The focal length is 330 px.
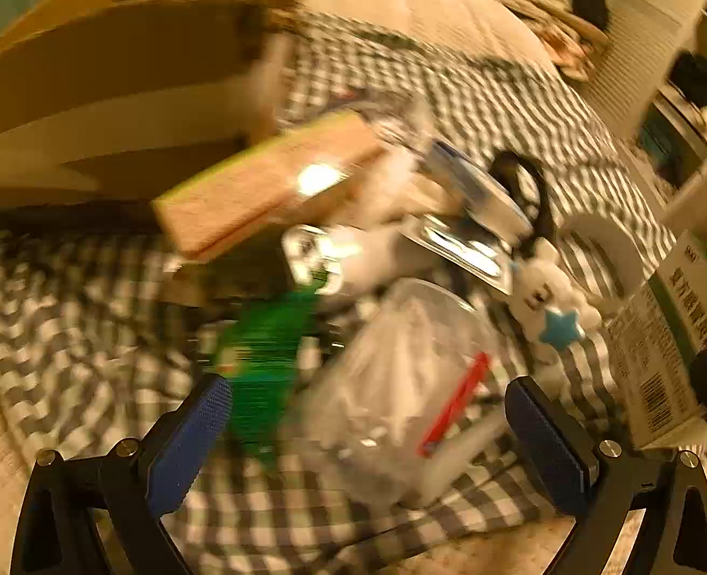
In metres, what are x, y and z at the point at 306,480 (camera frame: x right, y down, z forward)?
(-0.023, 0.091, 0.138)

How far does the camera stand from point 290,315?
135mm

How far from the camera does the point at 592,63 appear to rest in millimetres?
1100

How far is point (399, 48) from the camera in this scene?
12.71 inches

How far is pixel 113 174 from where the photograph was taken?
0.126m

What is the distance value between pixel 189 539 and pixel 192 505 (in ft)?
0.061

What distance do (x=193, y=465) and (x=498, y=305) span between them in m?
0.191

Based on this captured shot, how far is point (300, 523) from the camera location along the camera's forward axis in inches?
4.84

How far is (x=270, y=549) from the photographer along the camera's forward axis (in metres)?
0.114

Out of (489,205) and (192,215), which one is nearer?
(192,215)

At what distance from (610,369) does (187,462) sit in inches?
9.73

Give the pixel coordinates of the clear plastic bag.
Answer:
(401, 389)

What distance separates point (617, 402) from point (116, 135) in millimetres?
319

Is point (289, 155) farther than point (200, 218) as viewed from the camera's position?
Yes

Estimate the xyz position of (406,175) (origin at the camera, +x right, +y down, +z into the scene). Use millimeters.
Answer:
(31, -66, 186)

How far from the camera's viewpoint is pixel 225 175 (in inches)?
4.53

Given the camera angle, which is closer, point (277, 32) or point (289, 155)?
point (277, 32)

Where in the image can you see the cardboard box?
[109, 64]

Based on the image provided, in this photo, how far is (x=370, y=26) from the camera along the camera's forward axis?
0.318 metres

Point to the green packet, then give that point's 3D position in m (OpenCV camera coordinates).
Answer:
[264,351], at (-0.035, 0.025, 0.127)
